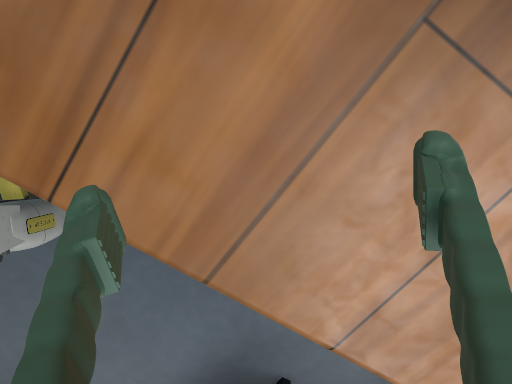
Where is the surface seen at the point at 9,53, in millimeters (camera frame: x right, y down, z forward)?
(-147, -83, 246)

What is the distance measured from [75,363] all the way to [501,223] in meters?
0.296

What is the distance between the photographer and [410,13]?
0.768ft

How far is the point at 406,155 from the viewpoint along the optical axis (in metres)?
0.275

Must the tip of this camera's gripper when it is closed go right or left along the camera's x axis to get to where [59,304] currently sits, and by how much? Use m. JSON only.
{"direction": "left", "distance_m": 0.057}

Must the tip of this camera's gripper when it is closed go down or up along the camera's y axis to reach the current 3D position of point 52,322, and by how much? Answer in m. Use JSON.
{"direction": "down", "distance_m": 0.034}

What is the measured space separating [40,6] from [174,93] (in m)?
0.087

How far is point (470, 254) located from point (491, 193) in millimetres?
215

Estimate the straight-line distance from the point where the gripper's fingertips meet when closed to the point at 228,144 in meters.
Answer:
0.103

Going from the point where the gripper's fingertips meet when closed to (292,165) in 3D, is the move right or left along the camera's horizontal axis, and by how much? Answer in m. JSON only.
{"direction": "right", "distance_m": 0.022}

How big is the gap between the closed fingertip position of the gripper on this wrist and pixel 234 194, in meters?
0.114

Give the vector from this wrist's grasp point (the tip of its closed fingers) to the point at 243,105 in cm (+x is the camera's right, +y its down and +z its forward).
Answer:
(-1.0, -5.4, 8.3)

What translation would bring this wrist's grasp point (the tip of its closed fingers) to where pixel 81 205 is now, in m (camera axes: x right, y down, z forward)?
(-0.071, 0.005, -0.014)

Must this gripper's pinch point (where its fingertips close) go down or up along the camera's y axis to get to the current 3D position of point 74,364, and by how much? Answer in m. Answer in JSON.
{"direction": "down", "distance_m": 0.045}

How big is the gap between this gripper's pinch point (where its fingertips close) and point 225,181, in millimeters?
111

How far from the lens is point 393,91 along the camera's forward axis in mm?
255

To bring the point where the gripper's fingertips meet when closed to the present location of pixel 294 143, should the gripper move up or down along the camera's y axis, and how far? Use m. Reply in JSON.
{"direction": "up", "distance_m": 0.032}

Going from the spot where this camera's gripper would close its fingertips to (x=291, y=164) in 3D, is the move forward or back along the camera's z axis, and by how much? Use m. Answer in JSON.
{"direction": "forward", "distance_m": 0.102}

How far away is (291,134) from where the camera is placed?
26.9cm

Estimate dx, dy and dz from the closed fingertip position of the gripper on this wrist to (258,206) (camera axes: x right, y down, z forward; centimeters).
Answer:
(0.0, 1.0, 11.7)
